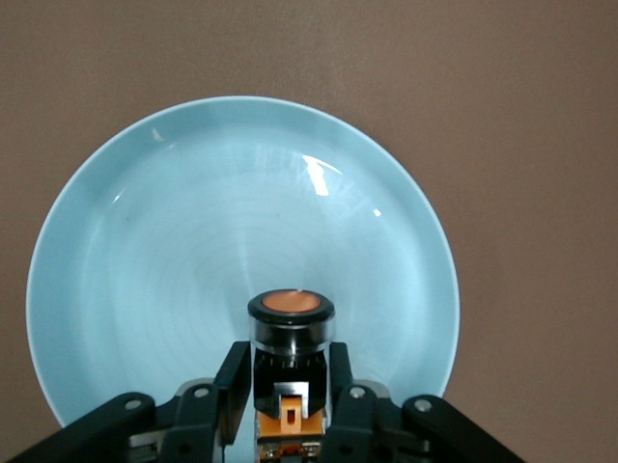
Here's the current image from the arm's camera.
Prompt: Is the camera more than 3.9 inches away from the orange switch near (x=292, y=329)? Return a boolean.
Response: True

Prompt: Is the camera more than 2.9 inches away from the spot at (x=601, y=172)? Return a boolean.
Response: True

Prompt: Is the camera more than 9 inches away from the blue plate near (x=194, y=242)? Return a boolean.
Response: False

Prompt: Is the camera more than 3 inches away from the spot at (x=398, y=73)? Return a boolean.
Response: True

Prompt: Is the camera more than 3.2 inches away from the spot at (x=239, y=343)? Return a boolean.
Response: True

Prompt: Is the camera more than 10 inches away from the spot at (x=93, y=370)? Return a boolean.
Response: False

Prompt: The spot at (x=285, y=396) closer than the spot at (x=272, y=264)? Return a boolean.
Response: True

